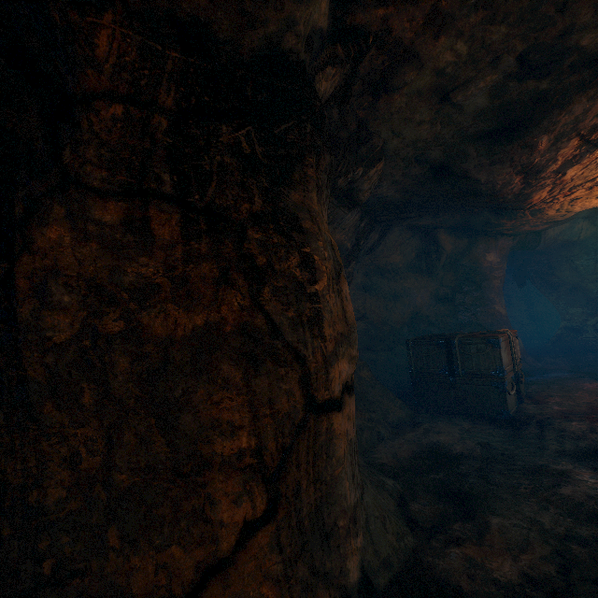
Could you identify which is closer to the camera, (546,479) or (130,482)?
(130,482)

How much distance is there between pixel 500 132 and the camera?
189 inches

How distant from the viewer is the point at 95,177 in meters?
2.05

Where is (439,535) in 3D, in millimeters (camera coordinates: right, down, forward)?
(1389, 2339, 2953)

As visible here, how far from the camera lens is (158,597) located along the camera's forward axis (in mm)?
1703

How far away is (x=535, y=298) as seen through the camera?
20656 millimetres

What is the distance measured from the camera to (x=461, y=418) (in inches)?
259

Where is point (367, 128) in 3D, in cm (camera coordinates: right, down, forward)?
(102, -254, 446)

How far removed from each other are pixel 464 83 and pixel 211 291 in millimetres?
4212

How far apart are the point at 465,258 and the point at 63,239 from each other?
12.2 meters

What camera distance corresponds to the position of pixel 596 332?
1321cm

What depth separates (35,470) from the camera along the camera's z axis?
2.11 m

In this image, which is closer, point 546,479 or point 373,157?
point 546,479

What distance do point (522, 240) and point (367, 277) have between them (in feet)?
19.8

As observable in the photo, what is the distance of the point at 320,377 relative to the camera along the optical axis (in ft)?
7.12

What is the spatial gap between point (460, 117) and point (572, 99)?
1.49 m

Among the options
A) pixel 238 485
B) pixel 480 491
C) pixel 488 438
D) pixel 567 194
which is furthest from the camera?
pixel 567 194

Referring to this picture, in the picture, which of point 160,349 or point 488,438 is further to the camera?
point 488,438

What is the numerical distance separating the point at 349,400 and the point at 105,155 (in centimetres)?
269

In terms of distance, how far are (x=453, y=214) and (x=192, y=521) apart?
372 inches

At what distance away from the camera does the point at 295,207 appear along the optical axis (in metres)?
2.47

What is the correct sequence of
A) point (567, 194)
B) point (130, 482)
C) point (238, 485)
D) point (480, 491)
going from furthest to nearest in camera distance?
1. point (567, 194)
2. point (480, 491)
3. point (130, 482)
4. point (238, 485)

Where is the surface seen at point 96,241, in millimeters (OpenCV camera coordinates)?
(-1398, -397, 2066)
